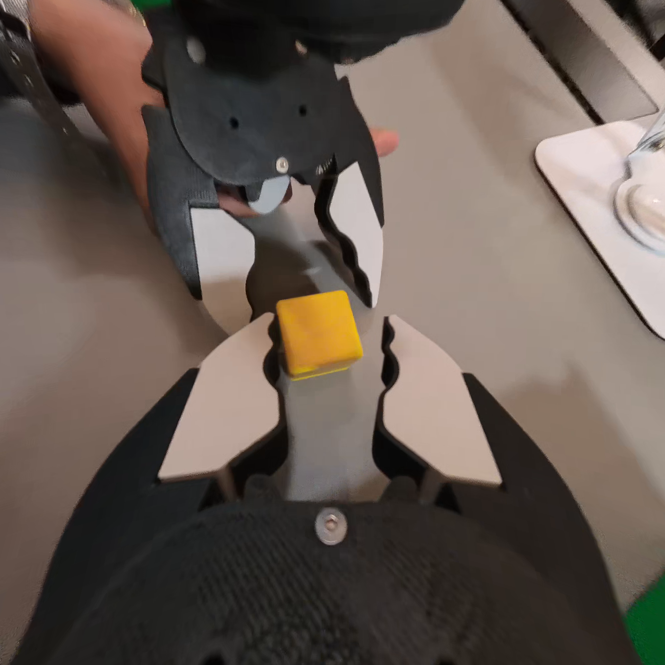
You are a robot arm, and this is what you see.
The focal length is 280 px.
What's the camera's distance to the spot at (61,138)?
I'd say 20.5 centimetres.
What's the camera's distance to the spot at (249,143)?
I'd say 11.3 centimetres.
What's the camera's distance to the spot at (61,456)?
I'd say 15.3 centimetres.
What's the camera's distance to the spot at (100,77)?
I'd say 12.2 centimetres.
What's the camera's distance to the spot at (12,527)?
I'd say 14.2 centimetres.
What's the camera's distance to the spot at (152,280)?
I'd say 18.8 centimetres.
